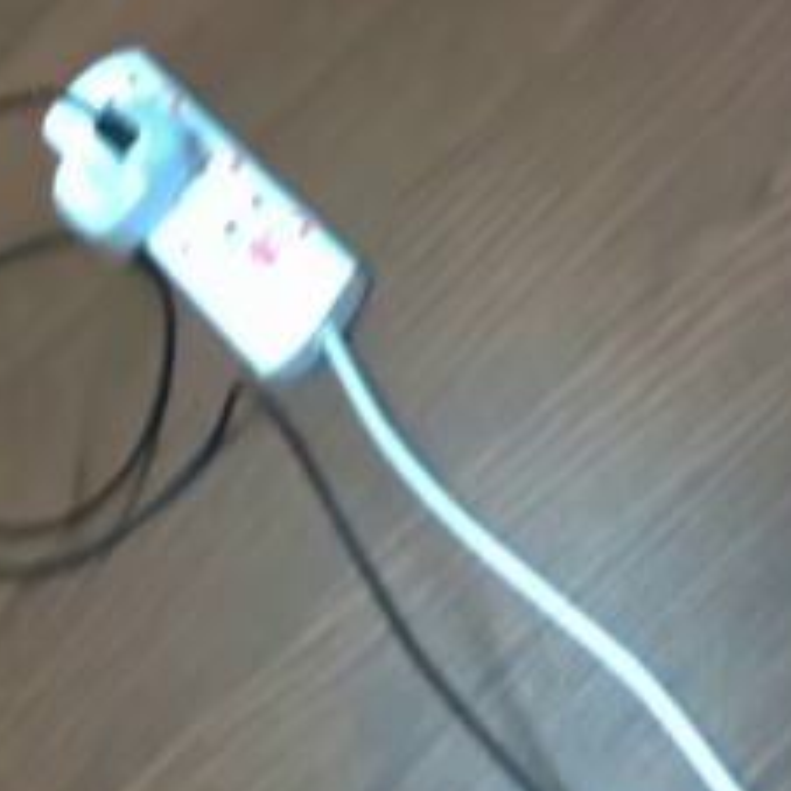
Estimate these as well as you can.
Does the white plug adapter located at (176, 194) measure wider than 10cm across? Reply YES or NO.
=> NO
